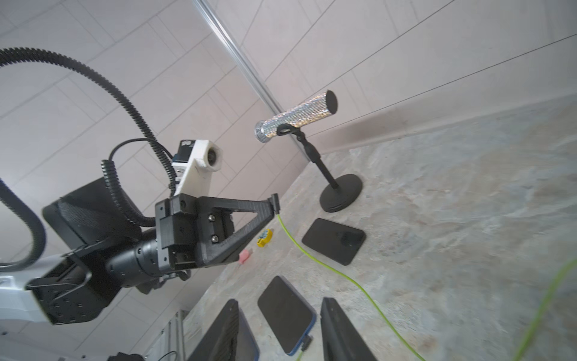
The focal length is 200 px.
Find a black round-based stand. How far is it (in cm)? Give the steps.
Location: (337, 198)
Endpoints: (321, 207), (360, 179)
Size in pixels = √((360 - 321)² + (207 - 179)²) = 48 px
Actual size ≈ 11.2 cm
Distance = focal length · actual size / size in pixels = 200 · 11.2 / 48 = 46.7 cm
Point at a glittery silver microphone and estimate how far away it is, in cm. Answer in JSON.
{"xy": [321, 106], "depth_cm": 34.6}
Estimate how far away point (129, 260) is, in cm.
23.2
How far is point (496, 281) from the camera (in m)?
0.216
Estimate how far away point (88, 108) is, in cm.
57.1
